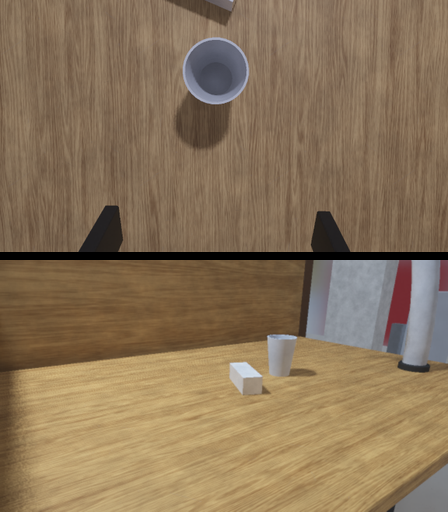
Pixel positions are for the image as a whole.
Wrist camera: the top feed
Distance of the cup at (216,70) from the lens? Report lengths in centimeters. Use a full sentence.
The estimated depth of the cup at (216,70) from the camera is 48.7 cm.
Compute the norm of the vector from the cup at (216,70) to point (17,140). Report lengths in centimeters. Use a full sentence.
In the real scene, the cup at (216,70) and point (17,140) are separated by 35.2 cm, point to point.
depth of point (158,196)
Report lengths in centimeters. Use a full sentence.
The estimated depth of point (158,196) from the camera is 50.4 cm.
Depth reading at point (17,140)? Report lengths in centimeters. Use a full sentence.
The estimated depth of point (17,140) from the camera is 49.1 cm.
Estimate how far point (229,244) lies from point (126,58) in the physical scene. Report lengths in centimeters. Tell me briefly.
distance from point (126,58) to point (229,244) is roughly 36.3 cm
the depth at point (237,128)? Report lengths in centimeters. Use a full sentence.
In this image, the depth of point (237,128) is roughly 49.9 cm.
